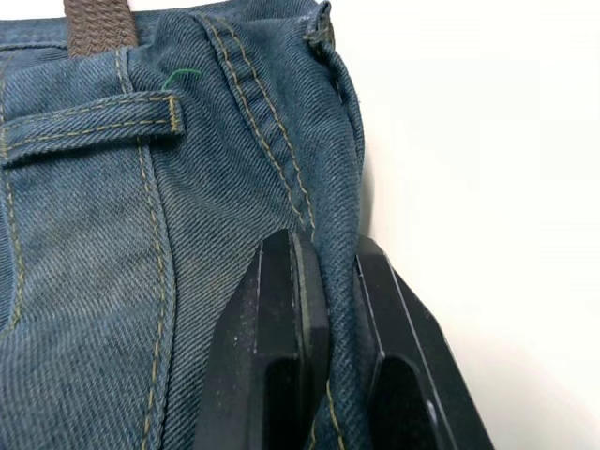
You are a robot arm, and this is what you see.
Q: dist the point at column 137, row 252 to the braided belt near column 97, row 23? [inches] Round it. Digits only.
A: 4
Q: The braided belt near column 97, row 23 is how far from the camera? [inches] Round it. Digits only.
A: 5
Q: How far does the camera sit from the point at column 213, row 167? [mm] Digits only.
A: 107
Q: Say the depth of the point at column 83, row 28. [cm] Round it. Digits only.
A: 13
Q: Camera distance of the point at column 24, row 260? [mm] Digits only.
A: 92
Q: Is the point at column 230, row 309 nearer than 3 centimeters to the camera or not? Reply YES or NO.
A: NO
